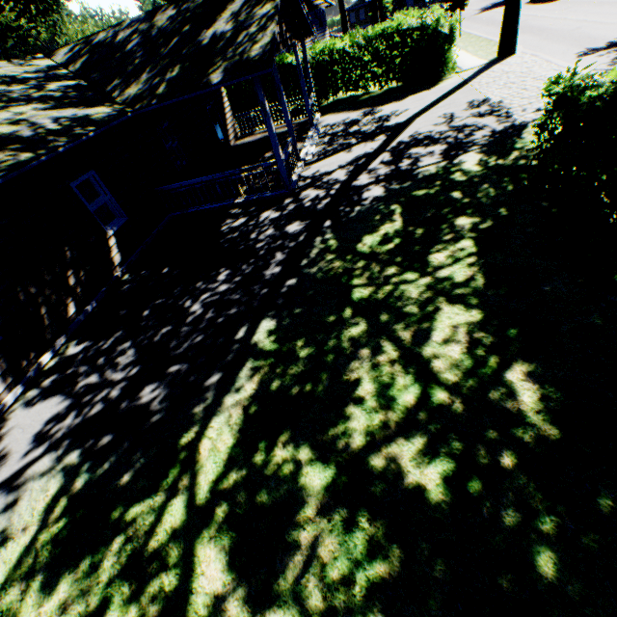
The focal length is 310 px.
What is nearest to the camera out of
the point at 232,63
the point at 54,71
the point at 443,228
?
the point at 443,228

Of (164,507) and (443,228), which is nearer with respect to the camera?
(164,507)

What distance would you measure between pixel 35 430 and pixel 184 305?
3643 millimetres

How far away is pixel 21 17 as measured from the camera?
15.8 metres

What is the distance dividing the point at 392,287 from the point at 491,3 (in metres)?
50.6

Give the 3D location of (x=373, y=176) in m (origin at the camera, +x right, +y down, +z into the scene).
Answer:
(2.13, -4.32, 10.12)

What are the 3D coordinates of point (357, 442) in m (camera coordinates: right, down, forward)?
(0.66, 1.81, 4.18)

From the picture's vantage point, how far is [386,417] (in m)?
4.32

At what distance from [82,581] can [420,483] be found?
171 inches

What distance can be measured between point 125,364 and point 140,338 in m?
0.72

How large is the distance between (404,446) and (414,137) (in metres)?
11.7

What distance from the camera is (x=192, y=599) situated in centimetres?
342

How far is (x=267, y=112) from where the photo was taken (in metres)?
9.05

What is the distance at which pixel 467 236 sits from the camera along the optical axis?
6.71 metres

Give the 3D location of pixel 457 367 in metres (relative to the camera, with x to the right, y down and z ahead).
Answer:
(2.21, 0.88, 4.59)

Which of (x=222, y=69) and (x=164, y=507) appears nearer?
(x=164, y=507)

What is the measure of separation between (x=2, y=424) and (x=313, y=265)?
720 centimetres

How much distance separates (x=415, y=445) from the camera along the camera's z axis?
396cm

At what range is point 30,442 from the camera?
5648 mm

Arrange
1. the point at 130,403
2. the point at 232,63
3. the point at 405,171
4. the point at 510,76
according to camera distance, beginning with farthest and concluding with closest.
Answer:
1. the point at 510,76
2. the point at 405,171
3. the point at 232,63
4. the point at 130,403

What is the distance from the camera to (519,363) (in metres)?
4.39

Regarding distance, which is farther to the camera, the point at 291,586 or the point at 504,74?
the point at 504,74

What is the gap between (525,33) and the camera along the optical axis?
65.3ft
